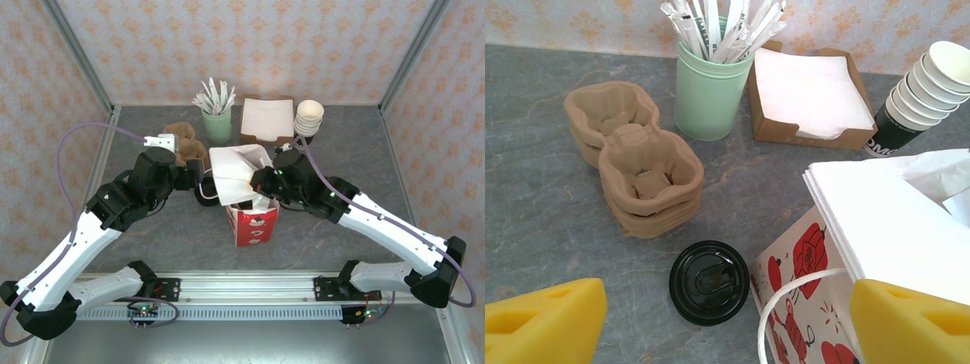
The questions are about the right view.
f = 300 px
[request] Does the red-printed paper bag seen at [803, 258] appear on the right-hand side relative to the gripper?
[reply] Yep.
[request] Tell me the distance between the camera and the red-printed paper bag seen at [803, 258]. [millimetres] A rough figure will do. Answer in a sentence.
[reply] Seen from the camera, the red-printed paper bag seen at [803, 258] lies at a depth of 241 mm.
